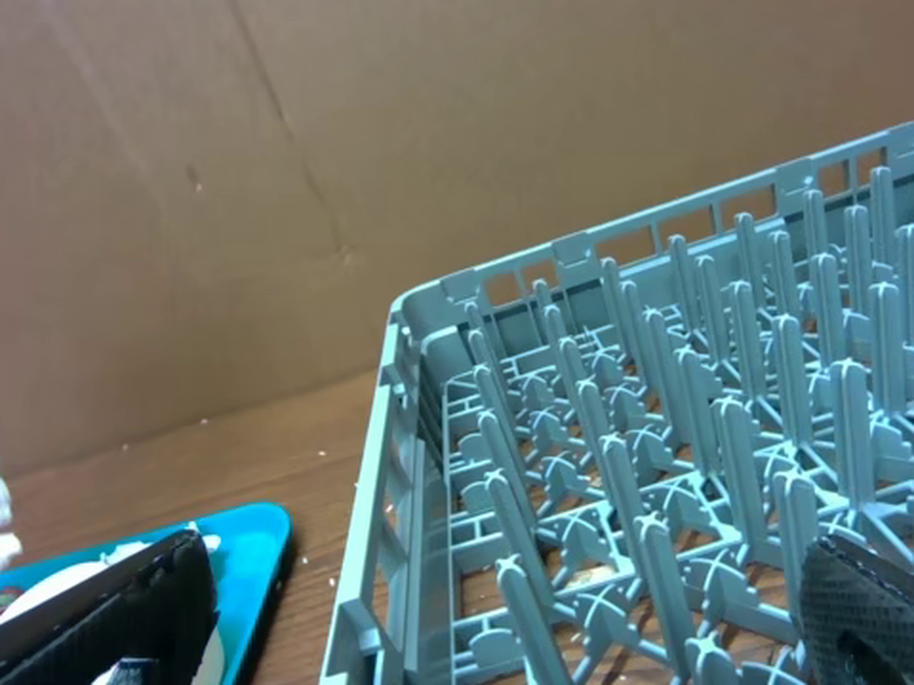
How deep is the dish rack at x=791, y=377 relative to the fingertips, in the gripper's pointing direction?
It's 21.5cm.

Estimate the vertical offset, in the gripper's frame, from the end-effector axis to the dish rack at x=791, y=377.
Move the gripper 8.1cm down.

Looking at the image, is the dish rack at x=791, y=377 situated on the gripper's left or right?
Going by the photo, right.

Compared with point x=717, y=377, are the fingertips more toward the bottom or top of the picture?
The fingertips are closer to the bottom edge than point x=717, y=377.

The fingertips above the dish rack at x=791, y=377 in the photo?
No.

